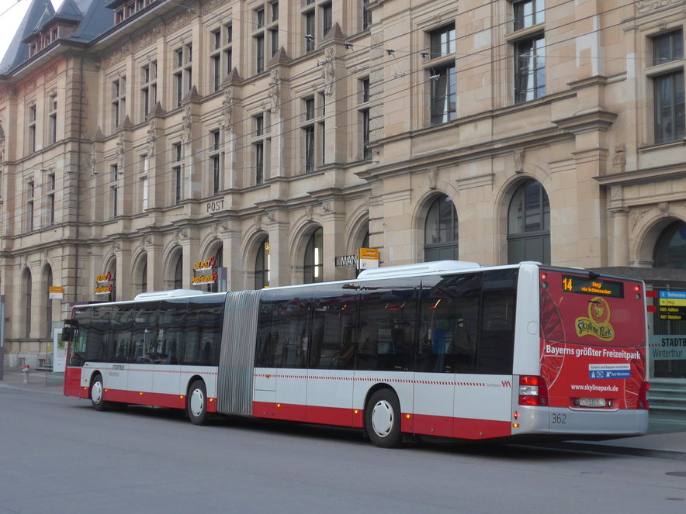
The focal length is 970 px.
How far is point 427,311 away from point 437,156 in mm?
12868

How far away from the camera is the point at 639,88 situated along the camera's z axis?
22919 mm

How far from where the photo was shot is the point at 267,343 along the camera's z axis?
2059 centimetres

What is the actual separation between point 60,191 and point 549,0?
36.8 m

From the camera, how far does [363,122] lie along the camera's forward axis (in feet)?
115

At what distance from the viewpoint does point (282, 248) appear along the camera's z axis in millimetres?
37949

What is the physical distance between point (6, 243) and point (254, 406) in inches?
1809

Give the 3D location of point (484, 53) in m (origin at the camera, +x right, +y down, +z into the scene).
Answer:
(4.01, -5.76, 27.43)

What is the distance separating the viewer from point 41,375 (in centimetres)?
5205

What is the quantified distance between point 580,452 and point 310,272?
22.2 metres

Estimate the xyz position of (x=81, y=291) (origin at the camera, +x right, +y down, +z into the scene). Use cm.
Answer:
(-1429, 187, 5389)

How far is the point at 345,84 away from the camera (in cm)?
3546

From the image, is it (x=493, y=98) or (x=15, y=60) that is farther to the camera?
(x=15, y=60)

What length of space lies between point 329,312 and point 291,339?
1.51 m

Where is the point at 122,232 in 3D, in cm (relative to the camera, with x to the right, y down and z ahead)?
(-1128, -123, 5038)

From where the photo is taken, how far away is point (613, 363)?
15.1 m

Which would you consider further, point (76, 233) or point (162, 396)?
point (76, 233)

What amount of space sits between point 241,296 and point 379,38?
1300 cm

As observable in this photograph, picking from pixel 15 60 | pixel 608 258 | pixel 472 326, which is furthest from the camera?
pixel 15 60

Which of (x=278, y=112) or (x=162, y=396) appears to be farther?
(x=278, y=112)

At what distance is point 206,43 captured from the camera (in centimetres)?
4393

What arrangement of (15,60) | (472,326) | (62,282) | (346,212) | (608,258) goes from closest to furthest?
1. (472,326)
2. (608,258)
3. (346,212)
4. (62,282)
5. (15,60)

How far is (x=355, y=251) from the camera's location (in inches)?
1376
